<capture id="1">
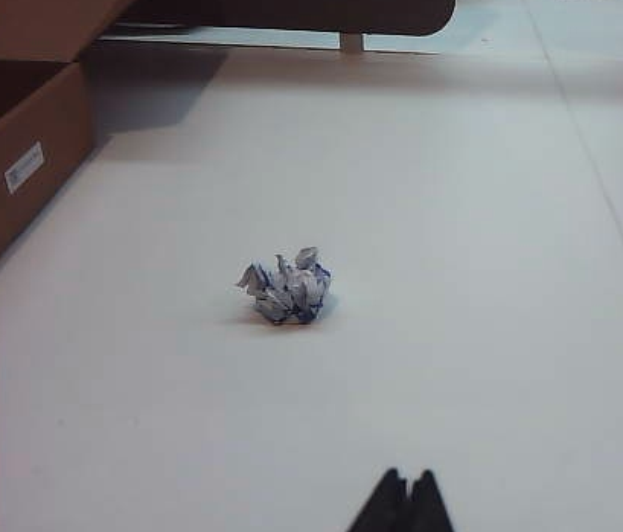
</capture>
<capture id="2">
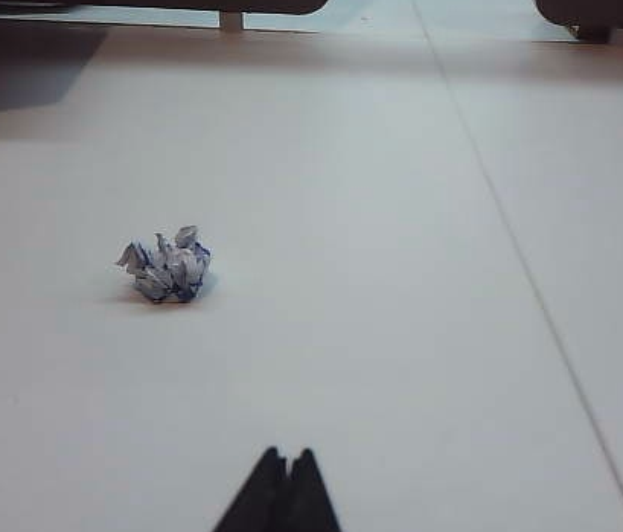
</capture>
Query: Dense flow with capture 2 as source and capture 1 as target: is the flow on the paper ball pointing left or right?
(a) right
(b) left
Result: (a)
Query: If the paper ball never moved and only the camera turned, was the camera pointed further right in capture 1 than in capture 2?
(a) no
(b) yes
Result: (a)
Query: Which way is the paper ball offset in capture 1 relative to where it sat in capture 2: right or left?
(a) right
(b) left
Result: (a)
